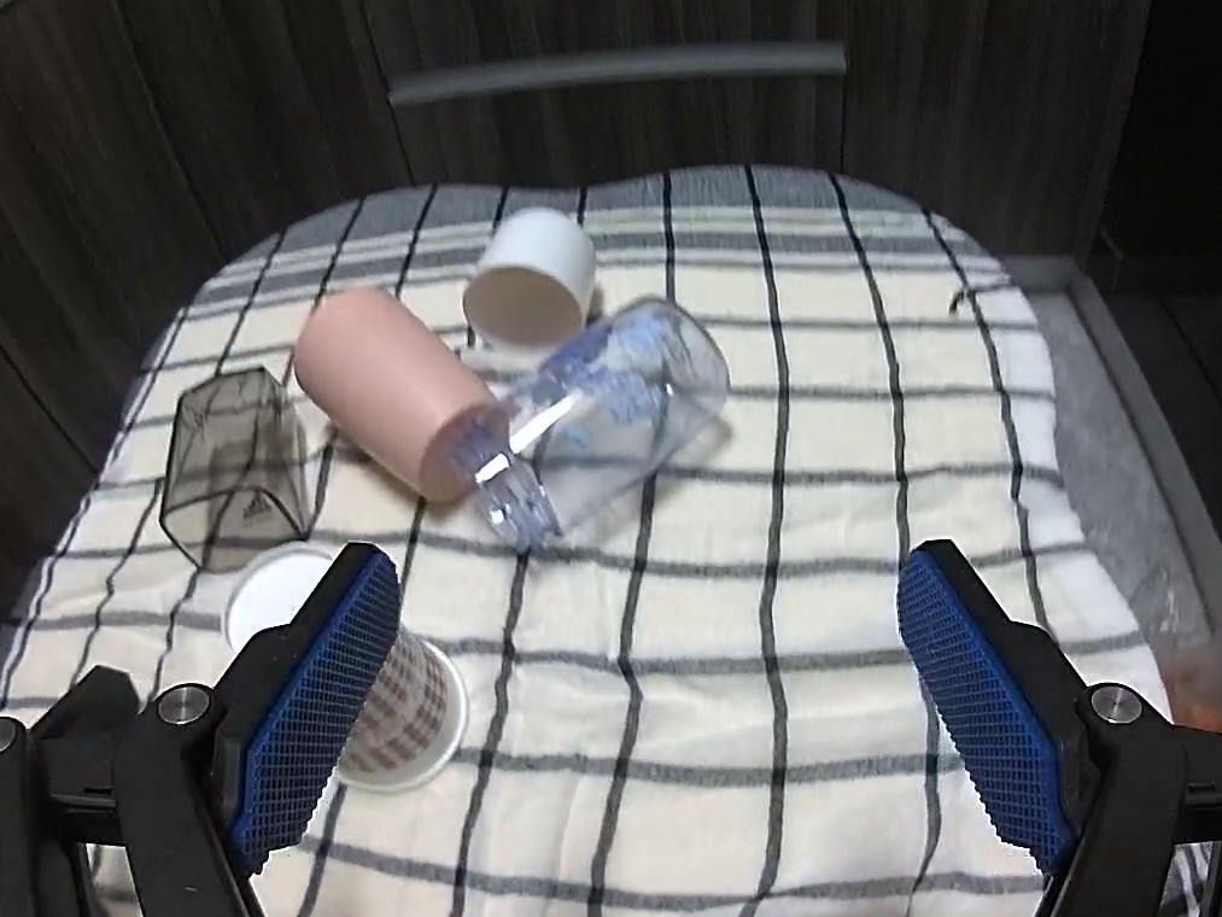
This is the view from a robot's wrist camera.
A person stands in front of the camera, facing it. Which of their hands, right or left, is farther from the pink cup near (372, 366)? Left
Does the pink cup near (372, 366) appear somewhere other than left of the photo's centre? No
